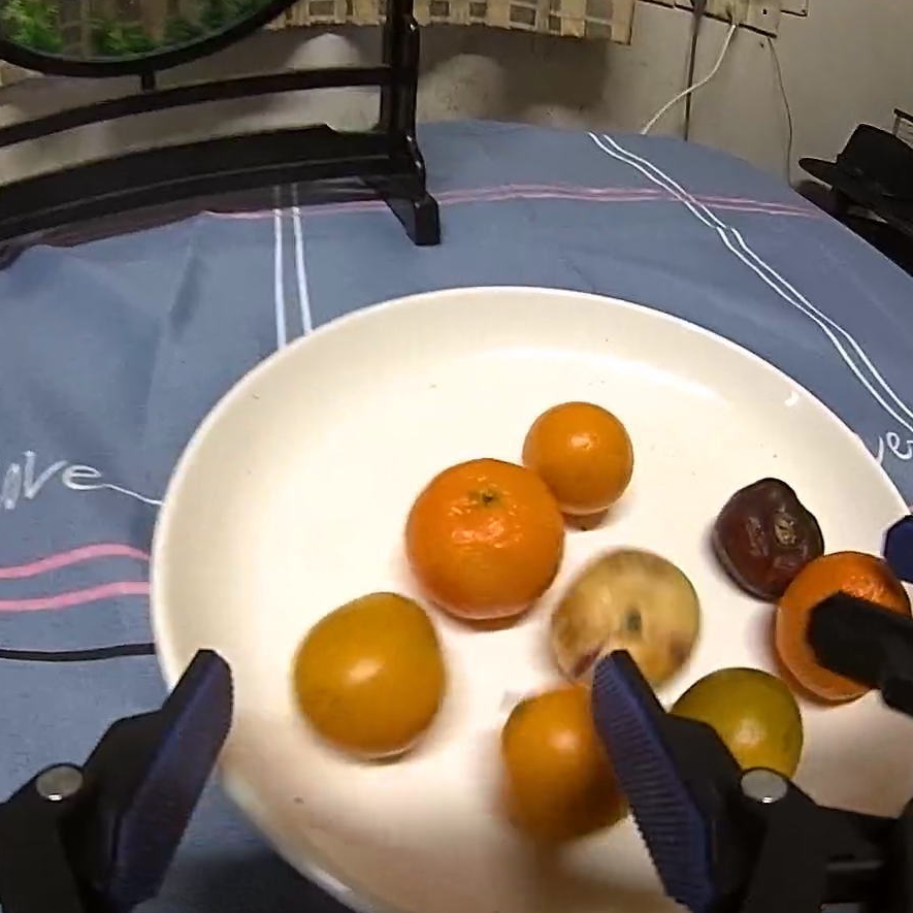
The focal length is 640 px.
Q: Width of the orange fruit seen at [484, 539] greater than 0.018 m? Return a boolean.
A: True
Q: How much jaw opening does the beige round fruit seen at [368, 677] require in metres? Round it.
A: 0.03
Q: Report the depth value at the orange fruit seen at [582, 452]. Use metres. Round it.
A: 0.19
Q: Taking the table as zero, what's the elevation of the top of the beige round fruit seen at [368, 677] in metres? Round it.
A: 0.04
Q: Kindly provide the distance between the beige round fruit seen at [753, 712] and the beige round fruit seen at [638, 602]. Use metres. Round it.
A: 0.04
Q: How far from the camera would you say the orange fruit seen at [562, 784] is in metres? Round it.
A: 0.12
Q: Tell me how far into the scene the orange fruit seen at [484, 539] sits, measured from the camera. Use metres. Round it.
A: 0.16
